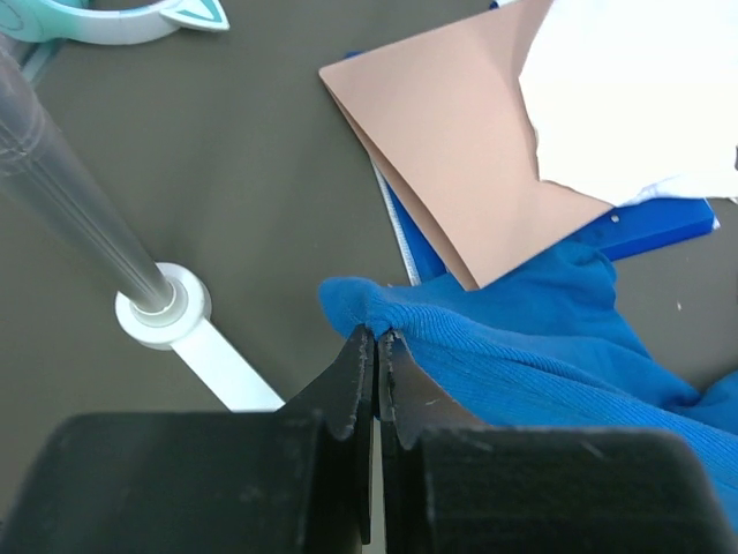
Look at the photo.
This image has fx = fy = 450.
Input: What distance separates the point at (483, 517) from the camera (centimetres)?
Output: About 2.9 centimetres.
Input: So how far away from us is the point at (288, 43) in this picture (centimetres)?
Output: 41.0 centimetres from the camera.
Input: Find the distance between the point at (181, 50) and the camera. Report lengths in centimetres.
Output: Roughly 38.7 centimetres.
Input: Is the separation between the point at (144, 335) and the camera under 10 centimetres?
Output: No.
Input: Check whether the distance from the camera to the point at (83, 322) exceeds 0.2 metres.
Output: Yes.
